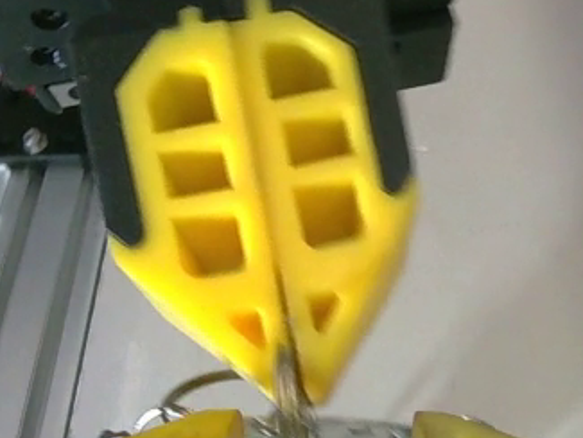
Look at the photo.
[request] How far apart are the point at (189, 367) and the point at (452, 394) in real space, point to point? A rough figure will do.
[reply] about 12 cm
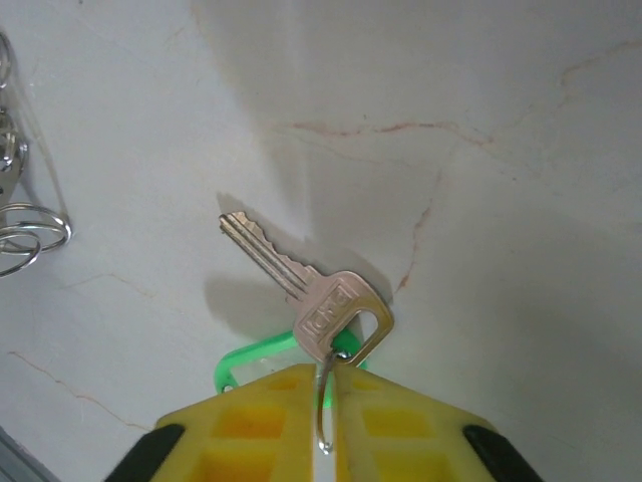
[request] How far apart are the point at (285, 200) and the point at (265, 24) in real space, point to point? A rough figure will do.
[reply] about 4 cm
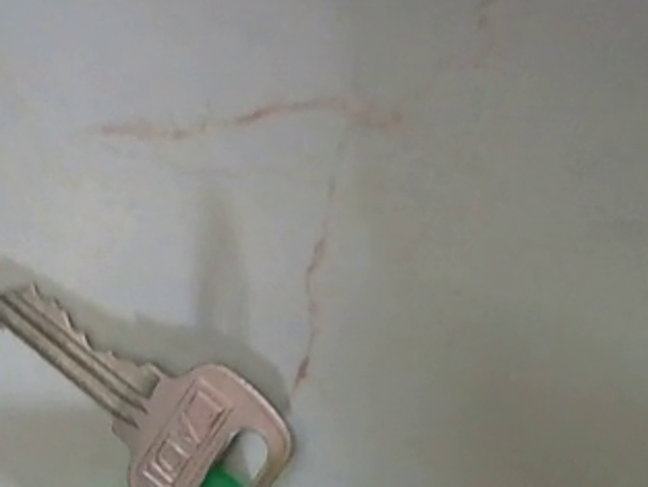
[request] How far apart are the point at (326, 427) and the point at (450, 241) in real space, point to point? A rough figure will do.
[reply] about 3 cm
